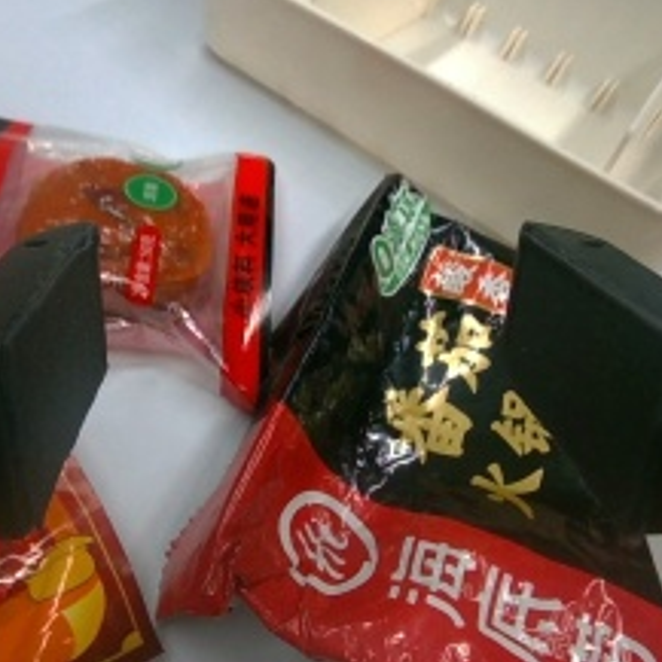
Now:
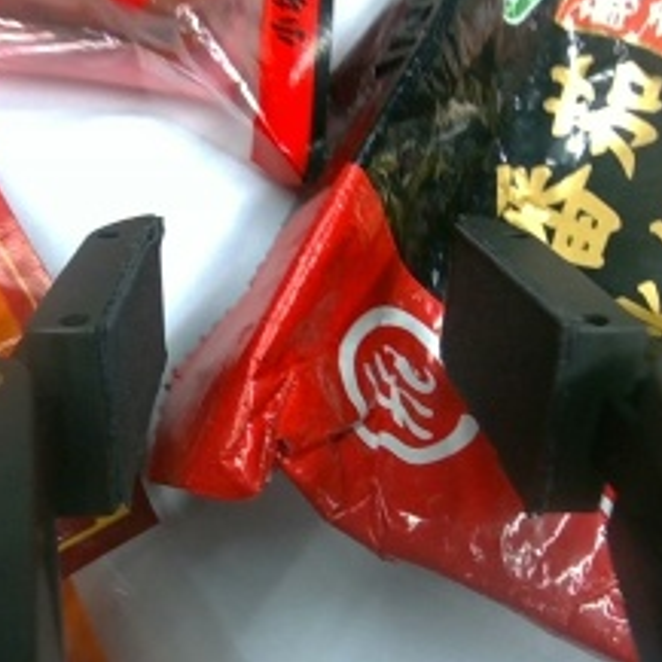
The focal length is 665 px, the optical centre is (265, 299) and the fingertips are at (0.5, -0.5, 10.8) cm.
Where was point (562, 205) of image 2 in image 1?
[432, 414]
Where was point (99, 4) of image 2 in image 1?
[120, 304]
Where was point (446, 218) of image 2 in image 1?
[352, 427]
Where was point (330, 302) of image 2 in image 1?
[270, 489]
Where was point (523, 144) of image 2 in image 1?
[402, 374]
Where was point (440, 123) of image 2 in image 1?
[342, 366]
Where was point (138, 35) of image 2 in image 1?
[144, 319]
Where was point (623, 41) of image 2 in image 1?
[463, 302]
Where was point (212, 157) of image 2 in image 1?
[193, 393]
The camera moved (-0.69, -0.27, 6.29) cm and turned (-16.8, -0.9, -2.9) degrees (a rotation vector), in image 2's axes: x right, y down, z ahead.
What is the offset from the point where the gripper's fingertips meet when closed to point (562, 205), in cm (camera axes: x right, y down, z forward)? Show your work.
In image 1: (432, 414)
Lens distortion: small
Corrected for the turn = (432, 414) rotated by (16.8, 0.9, 2.9) degrees = (441, 226)
Parallax in x = 441 − 562 = -121 px
Pixels from centre = 441 − 265 = 176 px
Depth = (focal length × move right − pixels from centre × move ahead) / parallax = (665 × (-0.69) − 176 × 6.29) / (-121) = (-458.85 − 1107.04) / (-121) = -1565.89 / (-121) = 12.9 cm
Right of the camera = (x − centre x) × depth / focal length = (562 − 265) × 12.9 / 665 = 5.8 cm
Down from the camera = (y − centre y) × depth / focal length = (205 − 299) × 12.9 / 665 = -1.8 cm
Offset = (right, down, depth) − fingertips = (5.8, -1.8, 12.9) − (0.5, -0.5, 10.8) = (5.3, -1.3, 2.1) cm
Between the fingers? no
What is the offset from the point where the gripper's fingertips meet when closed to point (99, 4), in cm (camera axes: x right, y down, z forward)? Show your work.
In image 1: (120, 304)
Lens distortion: small
Corrected for the turn = (120, 304) rotated by (16.8, 0.9, 2.9) degrees = (130, 96)
Parallax in y = 96 − 4 = 92 px
Pixels from centre = 96 − 299 = -203 px
Depth = (focal length × move down − pixels from centre × move ahead) / parallax = (665 × (-0.27) − (-203) × 6.29) / 92 = (-179.55 − (-1276.87)) / 92 = 1097.32 / 92 = 11.9 cm
Right of the camera = (x − centre x) × depth / focal length = (99 − 265) × 11.9 / 665 = -3.0 cm
Down from the camera = (y − centre y) × depth / focal length = (4 − 299) × 11.9 / 665 = -5.3 cm
Offset = (right, down, depth) − fingertips = (-3.0, -5.3, 11.9) − (0.5, -0.5, 10.8) = (-3.5, -4.8, 1.1) cm
Between the fingers? no
